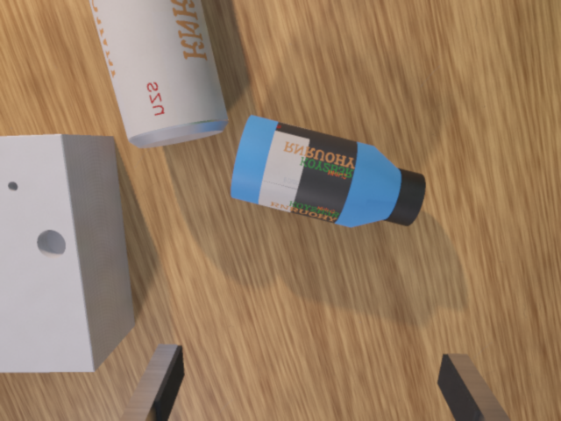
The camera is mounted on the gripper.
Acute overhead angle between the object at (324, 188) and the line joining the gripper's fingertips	13°
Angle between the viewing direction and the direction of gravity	11°
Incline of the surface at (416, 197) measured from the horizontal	10°
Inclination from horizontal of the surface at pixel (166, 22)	31°
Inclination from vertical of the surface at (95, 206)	0°
